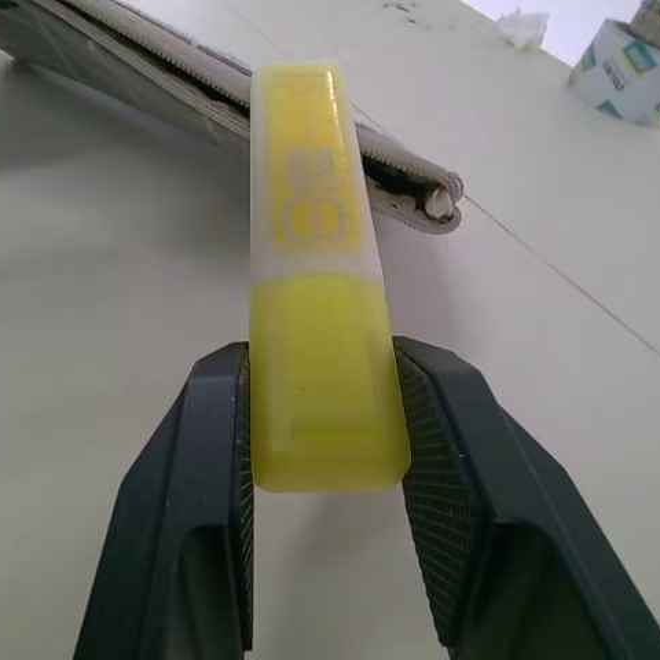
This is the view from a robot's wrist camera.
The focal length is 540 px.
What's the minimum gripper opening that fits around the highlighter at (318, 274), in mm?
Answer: 24mm
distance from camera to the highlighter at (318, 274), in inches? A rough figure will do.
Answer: 4in
